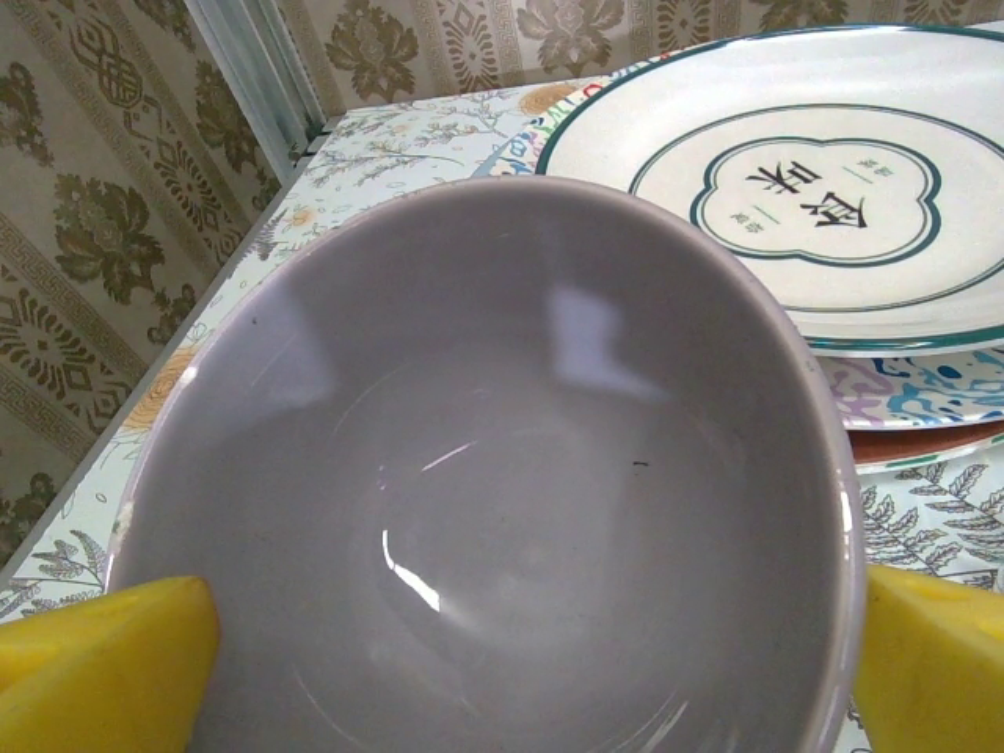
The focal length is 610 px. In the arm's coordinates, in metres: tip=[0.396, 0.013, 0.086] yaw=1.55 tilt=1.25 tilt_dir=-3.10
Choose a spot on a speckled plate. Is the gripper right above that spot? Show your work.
Speckled plate: pixel (918, 385)
Where the gripper would land: (552, 678)
Error right in the picture ≈ 0.101 m
Error up in the picture ≈ 0.071 m
Picture right, in the arm's axes = (cos(yaw), sin(yaw)) = (cos(1.55), sin(1.55)) = (0.021, 1.000)
Picture up, in the arm's axes = (-sin(yaw), cos(yaw)) = (-1.000, 0.021)
Move = error right * picture right + error up * picture up = 0.101 * (0.021, 1.000) + 0.071 * (-1.000, 0.021) = (-0.069, 0.102) m
New position = tip + move = (0.396, 0.013) + (-0.069, 0.102) = (0.327, 0.115) m
Distance to move = sqrt((-0.069)^2 + 0.102^2) = 0.123 m
Lined up (within 0.02 m)? 0.123 >= 0.02, so no
